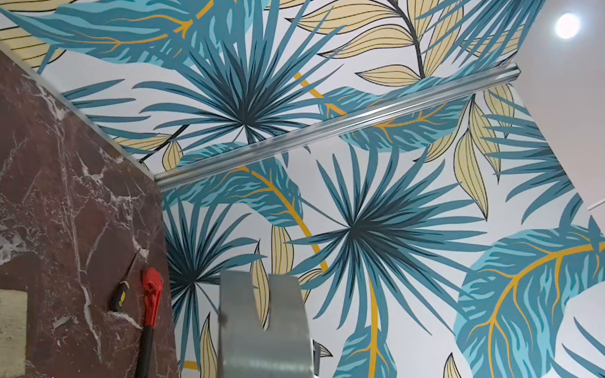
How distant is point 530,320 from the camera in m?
0.751

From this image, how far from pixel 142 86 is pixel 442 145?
2.280 feet

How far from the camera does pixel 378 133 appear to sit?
94.1 centimetres

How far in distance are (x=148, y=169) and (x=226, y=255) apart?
29.9 centimetres

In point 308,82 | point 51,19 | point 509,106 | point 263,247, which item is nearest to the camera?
point 51,19

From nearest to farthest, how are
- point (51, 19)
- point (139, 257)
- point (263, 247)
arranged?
1. point (51, 19)
2. point (139, 257)
3. point (263, 247)

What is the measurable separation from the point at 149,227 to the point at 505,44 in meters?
0.923

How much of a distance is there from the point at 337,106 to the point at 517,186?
0.437m

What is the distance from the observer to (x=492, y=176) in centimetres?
86.8

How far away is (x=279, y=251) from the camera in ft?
2.806

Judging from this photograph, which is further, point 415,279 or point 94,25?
point 415,279

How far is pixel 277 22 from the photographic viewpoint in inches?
24.94

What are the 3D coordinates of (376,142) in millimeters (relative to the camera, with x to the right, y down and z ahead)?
(181, -109, 932)

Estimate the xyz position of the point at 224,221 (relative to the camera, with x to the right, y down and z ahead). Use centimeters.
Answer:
(-20.5, 8.0, 89.8)

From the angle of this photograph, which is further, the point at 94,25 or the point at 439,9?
the point at 439,9

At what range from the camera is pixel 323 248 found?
0.847 m

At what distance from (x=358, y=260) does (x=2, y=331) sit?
0.664 m

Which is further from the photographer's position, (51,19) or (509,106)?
(509,106)

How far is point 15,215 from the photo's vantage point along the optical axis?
0.409 metres

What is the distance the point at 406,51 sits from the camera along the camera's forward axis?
31.89 inches

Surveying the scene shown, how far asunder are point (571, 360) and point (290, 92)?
73.9 centimetres

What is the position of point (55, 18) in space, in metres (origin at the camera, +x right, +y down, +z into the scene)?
(-0.364, -0.235, 0.487)

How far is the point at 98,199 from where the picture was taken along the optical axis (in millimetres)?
602
